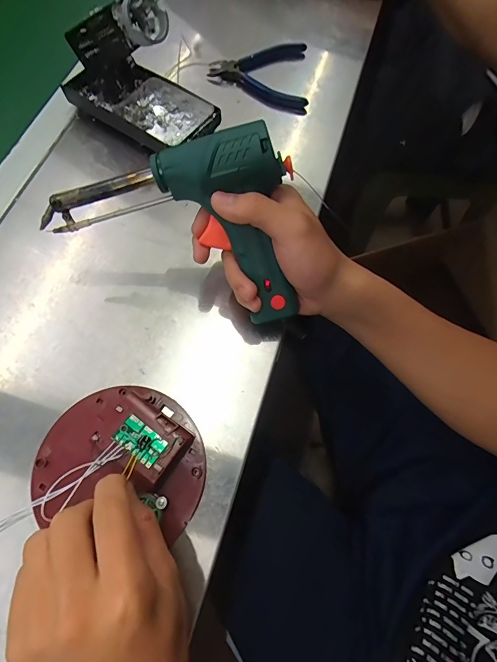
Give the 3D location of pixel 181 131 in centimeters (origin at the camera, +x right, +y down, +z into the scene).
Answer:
(-7.4, -22.0, 40.2)

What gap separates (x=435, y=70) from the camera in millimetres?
733

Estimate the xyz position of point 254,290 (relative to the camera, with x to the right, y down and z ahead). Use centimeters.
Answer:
(0.4, -3.1, 27.8)

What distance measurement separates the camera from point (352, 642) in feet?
1.072

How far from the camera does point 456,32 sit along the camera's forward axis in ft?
1.782

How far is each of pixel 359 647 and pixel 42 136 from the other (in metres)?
0.598

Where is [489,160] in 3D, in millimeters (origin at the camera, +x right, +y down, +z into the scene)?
(464, -329, 703)

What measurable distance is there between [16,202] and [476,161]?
2.533 ft

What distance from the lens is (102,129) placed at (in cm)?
41.8

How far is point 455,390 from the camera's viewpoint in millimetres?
326

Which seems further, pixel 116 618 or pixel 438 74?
pixel 438 74

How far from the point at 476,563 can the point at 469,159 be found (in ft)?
2.247

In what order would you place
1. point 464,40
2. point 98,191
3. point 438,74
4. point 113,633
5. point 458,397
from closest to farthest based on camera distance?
point 113,633 → point 98,191 → point 458,397 → point 464,40 → point 438,74

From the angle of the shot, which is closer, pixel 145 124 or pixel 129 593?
pixel 129 593

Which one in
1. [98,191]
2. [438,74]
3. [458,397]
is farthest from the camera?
[438,74]

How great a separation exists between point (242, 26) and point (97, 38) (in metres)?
0.368

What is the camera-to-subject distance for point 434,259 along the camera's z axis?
90.0cm

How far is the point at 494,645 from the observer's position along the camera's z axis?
23.5 centimetres

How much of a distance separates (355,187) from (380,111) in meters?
0.362

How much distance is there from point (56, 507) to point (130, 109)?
392mm

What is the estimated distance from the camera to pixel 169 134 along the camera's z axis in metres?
0.397

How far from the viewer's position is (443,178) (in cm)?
78.6
